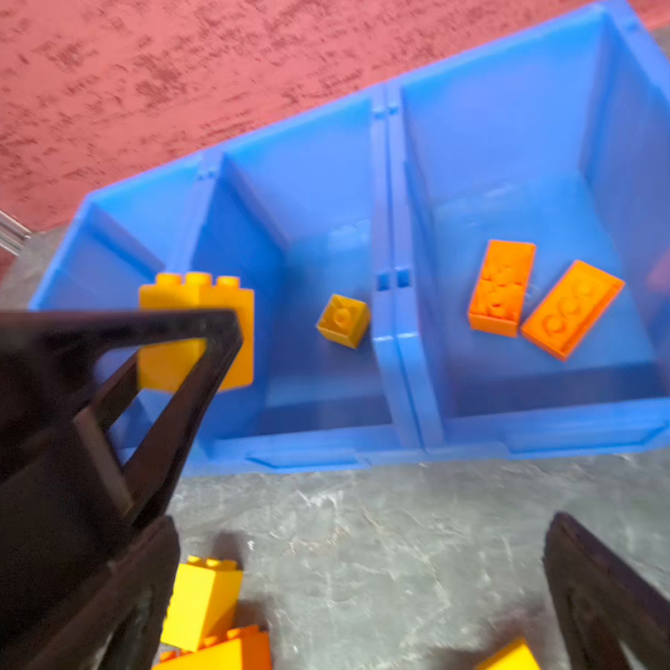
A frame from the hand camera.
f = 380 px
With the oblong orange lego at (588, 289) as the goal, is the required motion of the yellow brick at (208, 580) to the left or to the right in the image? Right.
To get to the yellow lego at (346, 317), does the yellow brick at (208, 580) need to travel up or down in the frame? Up.
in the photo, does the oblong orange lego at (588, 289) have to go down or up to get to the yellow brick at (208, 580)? Down.
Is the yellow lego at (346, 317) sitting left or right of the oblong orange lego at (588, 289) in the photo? Left.
